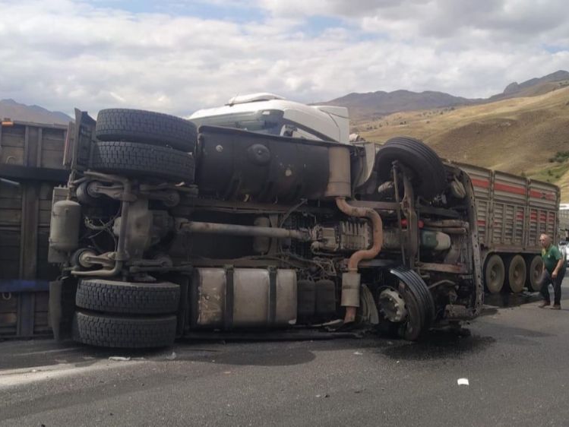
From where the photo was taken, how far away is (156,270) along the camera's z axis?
6236mm

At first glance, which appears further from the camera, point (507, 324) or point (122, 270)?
point (507, 324)

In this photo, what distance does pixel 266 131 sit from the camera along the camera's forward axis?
812 centimetres

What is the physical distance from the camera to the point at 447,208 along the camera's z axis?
8.70m

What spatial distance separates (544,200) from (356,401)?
38.8 feet

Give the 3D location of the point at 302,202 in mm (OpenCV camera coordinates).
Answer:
(226, -135, 7460)

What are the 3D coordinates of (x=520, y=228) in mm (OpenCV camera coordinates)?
(5416, 341, 13701)

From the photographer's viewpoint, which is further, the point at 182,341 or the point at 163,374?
the point at 182,341

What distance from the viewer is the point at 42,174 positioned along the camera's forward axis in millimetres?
6591

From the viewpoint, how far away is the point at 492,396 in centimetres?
499

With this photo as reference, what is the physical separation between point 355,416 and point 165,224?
2.98m

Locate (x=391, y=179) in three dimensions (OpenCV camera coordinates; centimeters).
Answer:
(141, -44, 793)

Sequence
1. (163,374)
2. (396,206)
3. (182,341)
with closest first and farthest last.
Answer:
(163,374), (182,341), (396,206)

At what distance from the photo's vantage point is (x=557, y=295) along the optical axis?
10959 mm

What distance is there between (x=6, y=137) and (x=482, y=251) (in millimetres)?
9229

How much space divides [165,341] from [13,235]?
2.00m

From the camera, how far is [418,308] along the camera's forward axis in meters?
6.79

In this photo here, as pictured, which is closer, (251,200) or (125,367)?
(125,367)

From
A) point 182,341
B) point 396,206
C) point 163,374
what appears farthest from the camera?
point 396,206

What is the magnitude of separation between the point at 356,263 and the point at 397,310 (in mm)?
752

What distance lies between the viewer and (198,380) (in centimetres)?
518

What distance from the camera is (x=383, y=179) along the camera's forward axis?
7.99 meters

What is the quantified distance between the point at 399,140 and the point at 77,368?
4.65m
